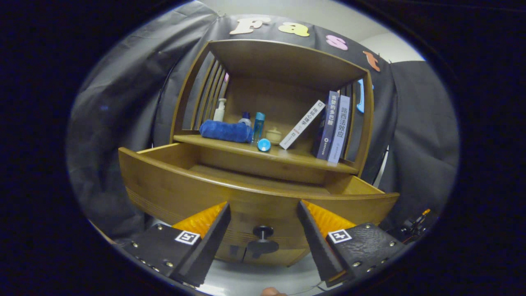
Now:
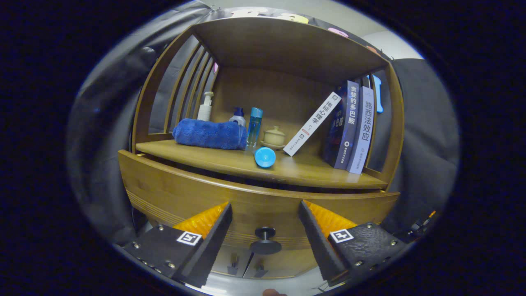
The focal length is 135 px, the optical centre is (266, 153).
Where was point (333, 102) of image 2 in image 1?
[319, 108]
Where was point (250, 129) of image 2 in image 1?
[255, 129]
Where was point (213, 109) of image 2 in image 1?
[225, 113]
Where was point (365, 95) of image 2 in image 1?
[342, 102]
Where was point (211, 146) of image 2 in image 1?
[227, 140]
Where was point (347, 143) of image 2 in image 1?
[326, 139]
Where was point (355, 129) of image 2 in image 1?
[333, 129]
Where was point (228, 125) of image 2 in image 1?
[239, 125]
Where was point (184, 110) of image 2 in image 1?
[205, 112]
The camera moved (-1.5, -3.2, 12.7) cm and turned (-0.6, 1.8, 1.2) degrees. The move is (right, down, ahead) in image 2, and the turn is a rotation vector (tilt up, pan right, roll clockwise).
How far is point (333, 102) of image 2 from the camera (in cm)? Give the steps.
Match in image 1: (319, 108)
Lens distortion: too large to triangulate
Depth by eye ≈ 32.2 cm
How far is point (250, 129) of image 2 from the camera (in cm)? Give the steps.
Match in image 1: (255, 129)
Lens distortion: small
Corrected for the turn = (255, 129) rotated by (0.6, -1.8, -1.2) degrees = (250, 128)
Shift in y = 128 - 129 = -1 px, too small to triangulate
Depth by eye ≈ 43.6 cm
